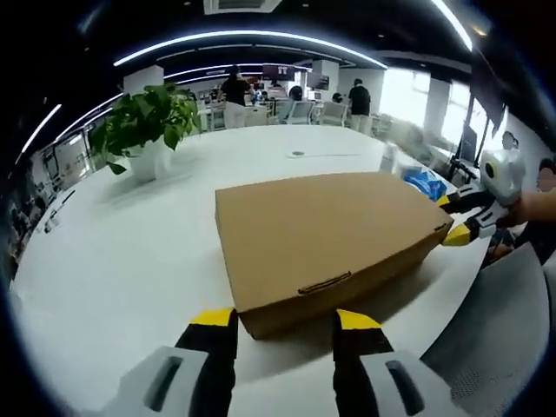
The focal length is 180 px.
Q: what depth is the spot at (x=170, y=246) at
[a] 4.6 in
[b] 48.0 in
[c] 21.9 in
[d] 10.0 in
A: d
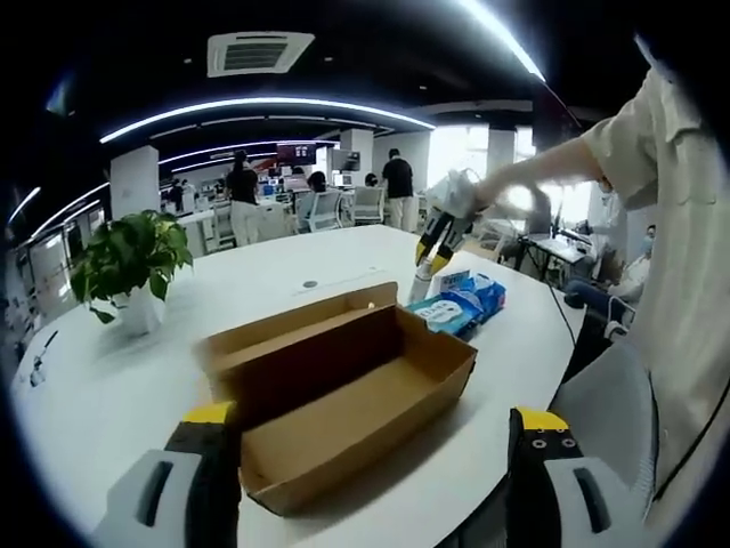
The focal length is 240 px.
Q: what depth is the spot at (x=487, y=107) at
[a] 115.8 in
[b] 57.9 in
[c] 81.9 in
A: a
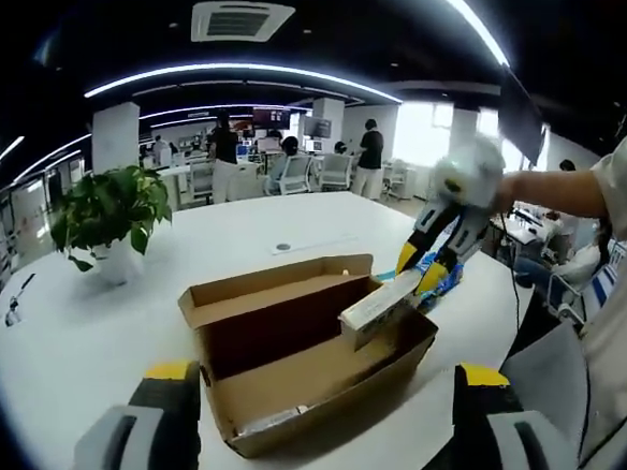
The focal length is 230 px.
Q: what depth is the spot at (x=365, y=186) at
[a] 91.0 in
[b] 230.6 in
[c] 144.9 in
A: c
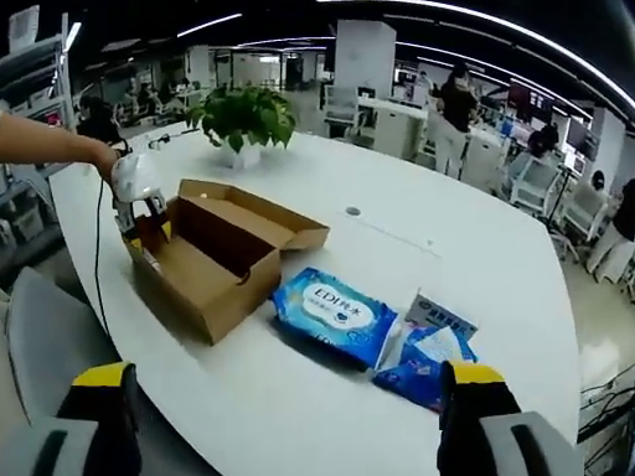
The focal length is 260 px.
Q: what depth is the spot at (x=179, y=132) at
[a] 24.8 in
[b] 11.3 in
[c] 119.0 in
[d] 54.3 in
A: d
